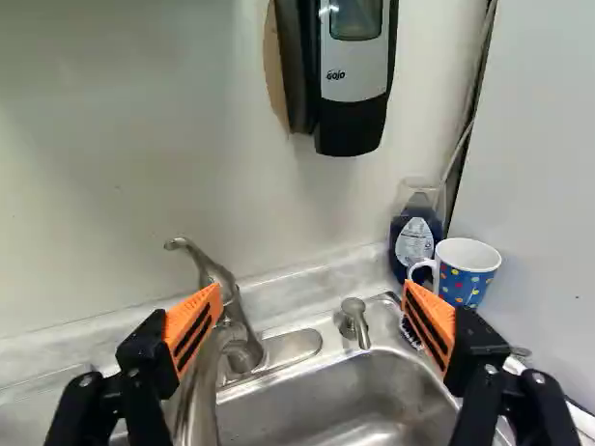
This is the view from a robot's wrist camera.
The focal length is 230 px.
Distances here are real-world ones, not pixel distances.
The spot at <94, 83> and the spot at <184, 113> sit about 9 cm from each other.
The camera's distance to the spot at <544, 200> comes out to 26 cm.
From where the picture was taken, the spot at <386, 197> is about 43 cm away.
